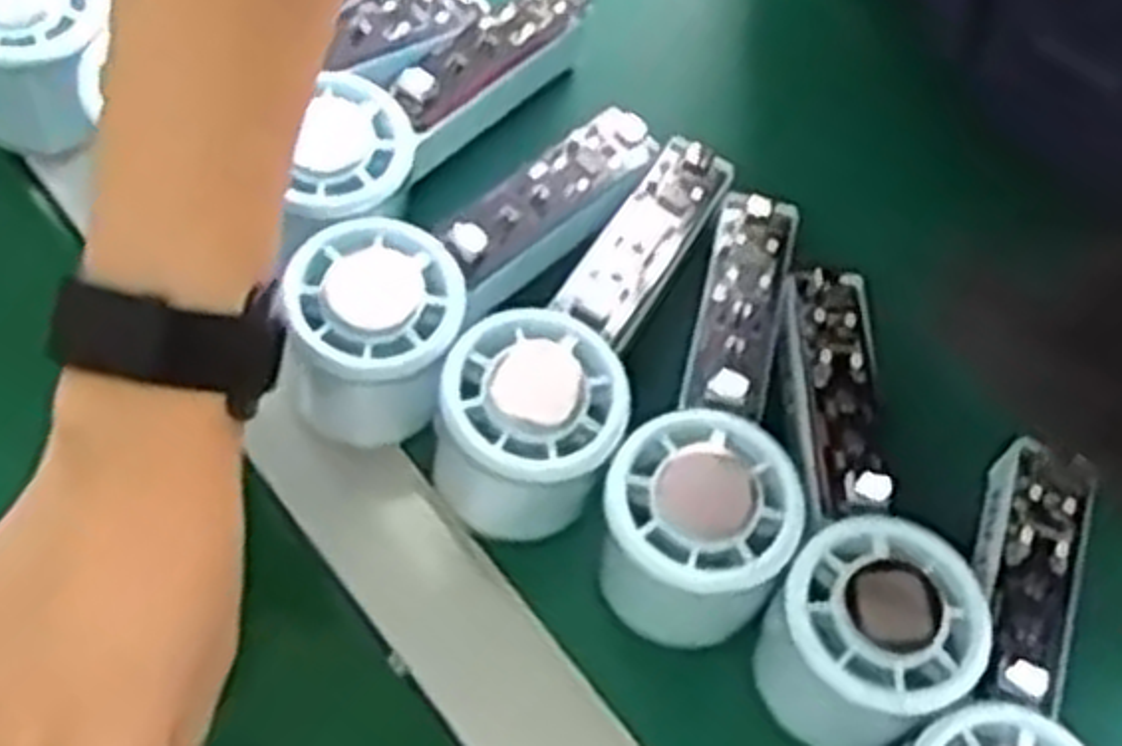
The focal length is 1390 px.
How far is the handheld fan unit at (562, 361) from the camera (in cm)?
45.6
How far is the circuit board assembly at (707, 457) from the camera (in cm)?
44.1
